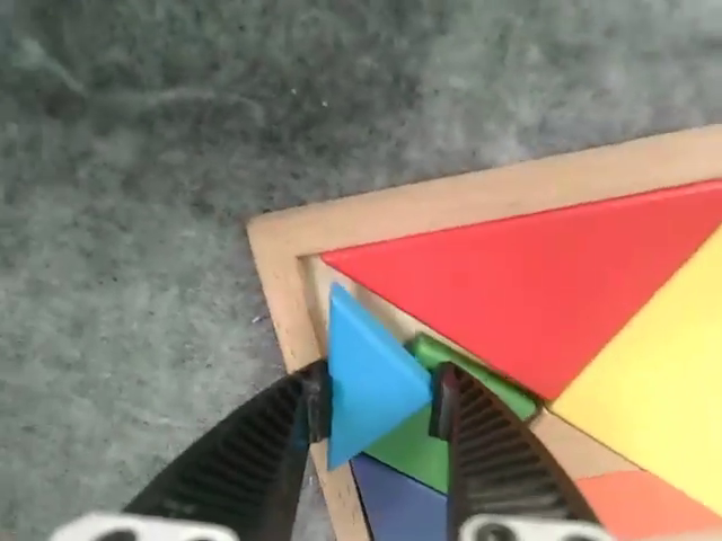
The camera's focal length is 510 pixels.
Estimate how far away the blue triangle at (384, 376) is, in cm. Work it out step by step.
Real span: about 2.2 cm
Endpoints: (330, 376), (429, 377)
Apparent span = sqrt((429 - 330)^2 + (377 - 376)^2) = 99 px
Distance = focal length * real span / apparent span = 510 * 2.2 / 99 = 11.3 cm
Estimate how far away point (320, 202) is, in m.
0.12
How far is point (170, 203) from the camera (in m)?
0.12
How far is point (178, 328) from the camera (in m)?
0.13
